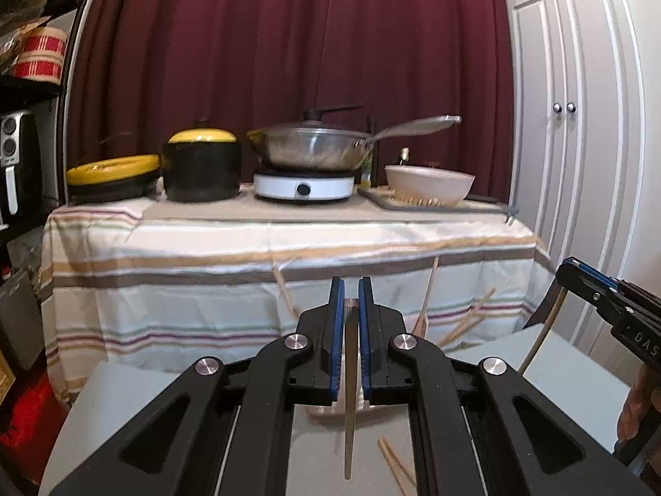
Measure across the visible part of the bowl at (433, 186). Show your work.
Real size ≈ 20.4 cm
Opposite edges: (388, 182), (470, 189)
Apparent size = √((470 - 388)² + (189 - 182)²) = 82 px
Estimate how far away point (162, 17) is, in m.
0.687
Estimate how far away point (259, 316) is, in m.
0.503
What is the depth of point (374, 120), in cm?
90.1
